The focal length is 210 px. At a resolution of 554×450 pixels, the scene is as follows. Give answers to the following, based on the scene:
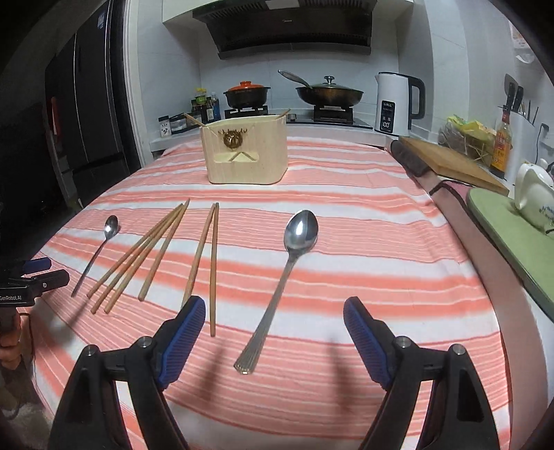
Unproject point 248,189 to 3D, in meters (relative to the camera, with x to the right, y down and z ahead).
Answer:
(-0.047, -0.094, 0.393)

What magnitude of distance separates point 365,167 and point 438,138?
52.6 cm

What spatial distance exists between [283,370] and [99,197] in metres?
0.684

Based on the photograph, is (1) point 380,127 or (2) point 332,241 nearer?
(2) point 332,241

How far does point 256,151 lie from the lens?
36.9 cm

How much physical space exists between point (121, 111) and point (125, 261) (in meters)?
0.910

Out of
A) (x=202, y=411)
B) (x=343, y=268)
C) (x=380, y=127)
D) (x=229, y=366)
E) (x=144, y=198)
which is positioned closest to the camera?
(x=202, y=411)

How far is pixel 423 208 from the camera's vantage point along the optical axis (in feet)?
0.955

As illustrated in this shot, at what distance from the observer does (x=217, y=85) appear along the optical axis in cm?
109.6

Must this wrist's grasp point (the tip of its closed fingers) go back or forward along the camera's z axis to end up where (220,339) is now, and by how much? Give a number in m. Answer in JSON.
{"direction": "forward", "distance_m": 0.033}

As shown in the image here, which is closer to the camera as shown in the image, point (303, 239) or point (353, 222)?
point (303, 239)

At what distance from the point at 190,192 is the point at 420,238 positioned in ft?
1.364

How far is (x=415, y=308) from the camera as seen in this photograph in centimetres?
16.4

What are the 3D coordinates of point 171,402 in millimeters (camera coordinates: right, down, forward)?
(-77, 124, 112)

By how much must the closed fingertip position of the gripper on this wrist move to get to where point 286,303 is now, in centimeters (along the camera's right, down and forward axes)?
(1.1, 2.2, 5.9)

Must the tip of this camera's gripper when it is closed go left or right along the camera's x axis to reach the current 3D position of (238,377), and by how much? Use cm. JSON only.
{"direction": "left", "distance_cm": 2.7}

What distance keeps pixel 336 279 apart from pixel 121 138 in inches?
44.09

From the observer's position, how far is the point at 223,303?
192 mm

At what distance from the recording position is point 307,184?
389 millimetres

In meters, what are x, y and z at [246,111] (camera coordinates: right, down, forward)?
(-0.138, -0.651, 0.934)

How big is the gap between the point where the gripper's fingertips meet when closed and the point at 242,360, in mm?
65

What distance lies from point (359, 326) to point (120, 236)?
1.213ft

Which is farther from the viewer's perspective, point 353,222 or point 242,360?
point 353,222

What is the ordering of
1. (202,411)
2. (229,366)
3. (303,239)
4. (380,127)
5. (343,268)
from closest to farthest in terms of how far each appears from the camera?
(202,411) → (229,366) → (343,268) → (303,239) → (380,127)

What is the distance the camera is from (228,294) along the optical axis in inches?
7.92

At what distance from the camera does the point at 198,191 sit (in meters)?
0.407

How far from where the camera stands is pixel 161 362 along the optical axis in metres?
0.060
